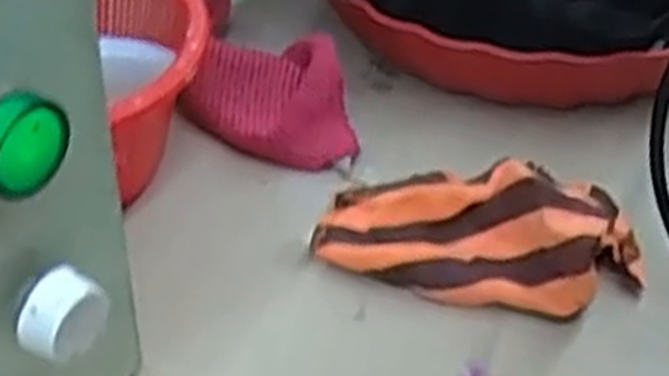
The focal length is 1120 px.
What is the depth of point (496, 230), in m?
0.422
